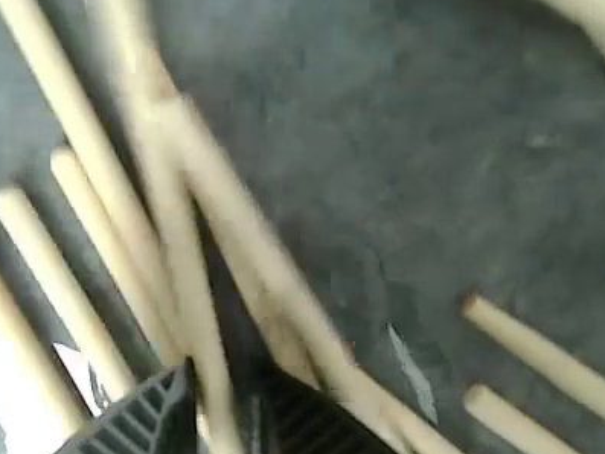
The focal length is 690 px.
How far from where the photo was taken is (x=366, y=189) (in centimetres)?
11.7

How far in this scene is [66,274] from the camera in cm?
11.7

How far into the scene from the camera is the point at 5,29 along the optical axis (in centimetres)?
10.8

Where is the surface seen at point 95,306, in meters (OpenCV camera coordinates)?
(-0.037, 0.014, 0.119)

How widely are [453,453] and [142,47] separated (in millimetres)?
90

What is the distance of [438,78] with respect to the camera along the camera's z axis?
0.114 meters

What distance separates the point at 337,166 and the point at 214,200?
2.1cm

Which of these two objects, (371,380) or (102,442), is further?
(371,380)

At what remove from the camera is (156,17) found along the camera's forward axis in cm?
10.9

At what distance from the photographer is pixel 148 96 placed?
4.37 inches

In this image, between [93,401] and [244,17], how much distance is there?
72 mm

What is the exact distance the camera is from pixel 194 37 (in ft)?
0.362

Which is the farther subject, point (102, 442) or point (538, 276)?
point (538, 276)

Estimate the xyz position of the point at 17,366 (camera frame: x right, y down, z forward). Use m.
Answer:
(-0.051, 0.025, 0.120)

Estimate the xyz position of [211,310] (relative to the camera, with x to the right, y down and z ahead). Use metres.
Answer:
(-0.016, 0.015, 0.119)

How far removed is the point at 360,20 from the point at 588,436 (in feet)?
0.281

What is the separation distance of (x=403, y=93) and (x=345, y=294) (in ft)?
0.116

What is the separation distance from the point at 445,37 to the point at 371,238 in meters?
0.034

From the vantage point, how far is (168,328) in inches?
4.73

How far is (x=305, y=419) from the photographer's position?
0.106 metres
